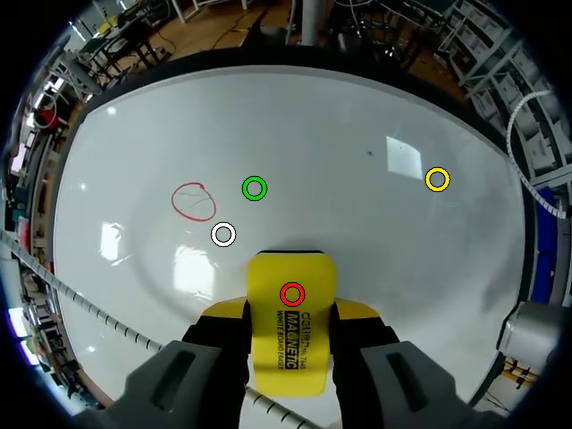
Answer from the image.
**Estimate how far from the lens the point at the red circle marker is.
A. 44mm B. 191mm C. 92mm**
C

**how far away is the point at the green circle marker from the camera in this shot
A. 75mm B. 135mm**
B

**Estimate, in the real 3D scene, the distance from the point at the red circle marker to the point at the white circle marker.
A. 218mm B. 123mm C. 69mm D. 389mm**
C

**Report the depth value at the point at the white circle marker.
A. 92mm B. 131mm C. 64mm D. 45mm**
B

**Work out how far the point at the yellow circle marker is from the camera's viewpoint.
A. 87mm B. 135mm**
B

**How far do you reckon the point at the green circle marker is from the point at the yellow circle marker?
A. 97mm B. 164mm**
B

